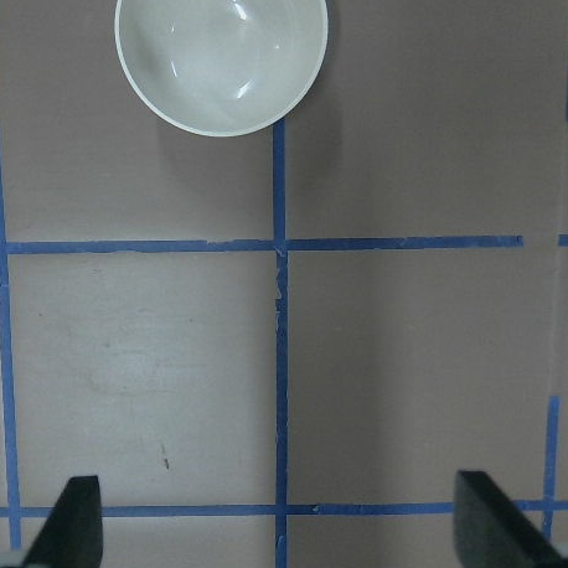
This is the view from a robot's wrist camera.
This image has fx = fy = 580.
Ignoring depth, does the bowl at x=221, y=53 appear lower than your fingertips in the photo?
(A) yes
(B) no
B
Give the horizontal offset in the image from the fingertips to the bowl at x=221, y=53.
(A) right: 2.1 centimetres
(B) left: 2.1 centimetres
B
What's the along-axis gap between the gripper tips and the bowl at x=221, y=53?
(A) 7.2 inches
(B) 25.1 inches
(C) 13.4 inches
C
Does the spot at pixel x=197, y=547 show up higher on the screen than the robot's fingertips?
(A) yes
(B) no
B
